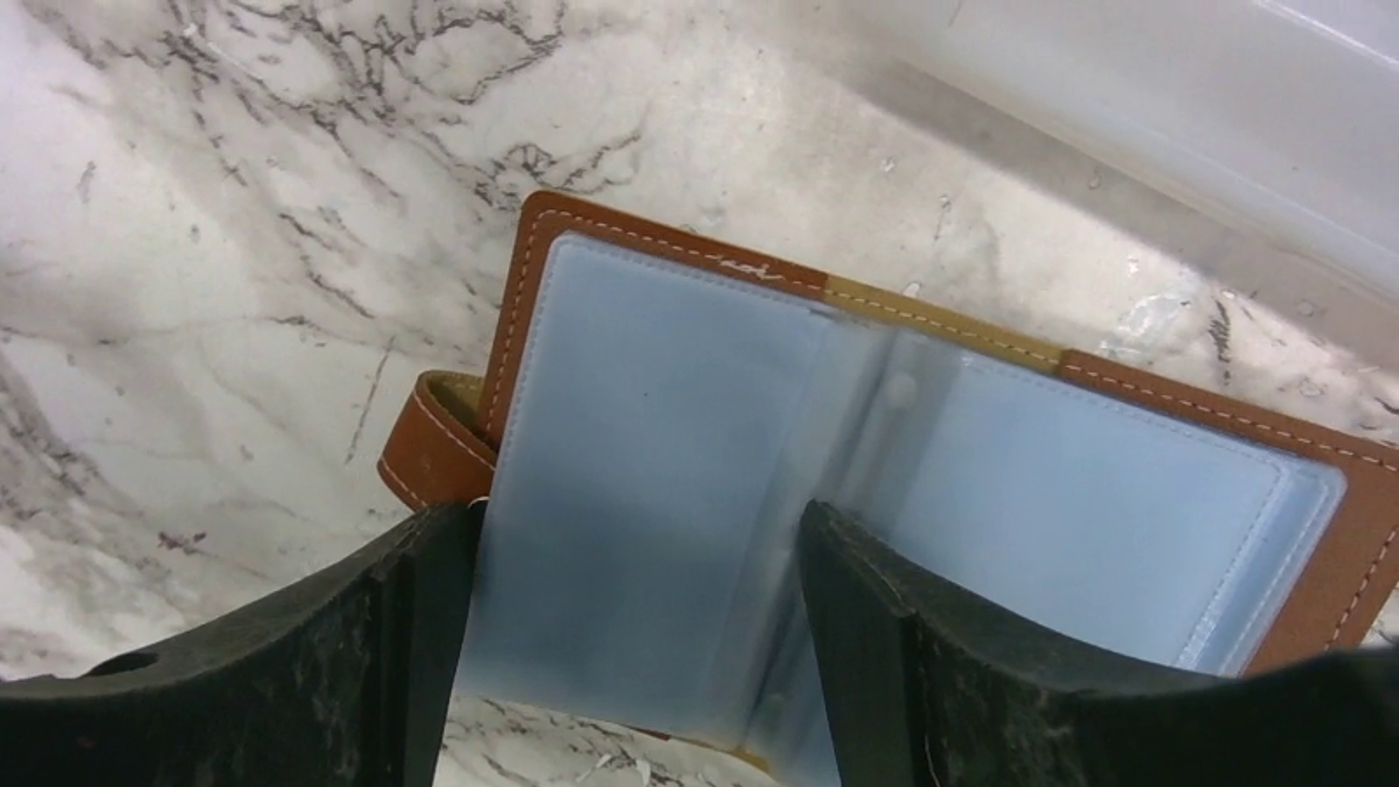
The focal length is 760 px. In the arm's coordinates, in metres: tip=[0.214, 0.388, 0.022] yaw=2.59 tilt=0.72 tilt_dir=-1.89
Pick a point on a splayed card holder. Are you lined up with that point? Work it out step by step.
Splayed card holder: at (721, 385)
Going straight down, the gripper lands at: (635, 520)
Error right in the image ≈ 0.018 m
Error up in the image ≈ 0.028 m
Image right, in the arm's axes = (cos(yaw), sin(yaw)) = (cos(2.59), sin(2.59)) = (-0.852, 0.524)
Image up, in the arm's axes = (-sin(yaw), cos(yaw)) = (-0.524, -0.852)
Move = error right · image right + error up · image up = 0.018 · (-0.852, 0.524) + 0.028 · (-0.524, -0.852) = (-0.030, -0.014) m
Target = tip + move = (0.214, 0.388) + (-0.030, -0.014) = (0.184, 0.374) m
Length of the move = √((-0.030)² + (-0.014)²) = 0.033 m
Lined up (within 0.02 m)? 0.033 ≥ 0.02, so no
